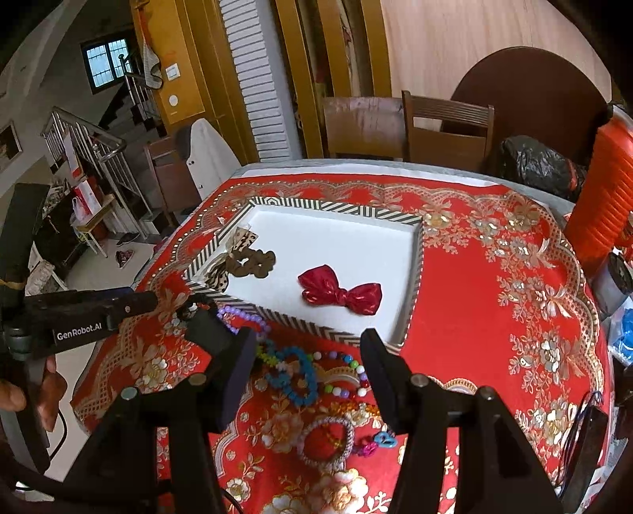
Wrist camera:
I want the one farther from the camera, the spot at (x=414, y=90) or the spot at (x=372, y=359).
spot at (x=414, y=90)
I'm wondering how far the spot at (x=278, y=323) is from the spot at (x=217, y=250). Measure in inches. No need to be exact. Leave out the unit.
8
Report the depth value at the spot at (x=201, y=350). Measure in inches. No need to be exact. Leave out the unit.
12
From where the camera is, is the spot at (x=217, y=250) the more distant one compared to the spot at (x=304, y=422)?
Yes
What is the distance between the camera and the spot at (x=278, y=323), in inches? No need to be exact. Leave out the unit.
12
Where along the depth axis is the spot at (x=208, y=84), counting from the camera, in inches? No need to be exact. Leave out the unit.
33
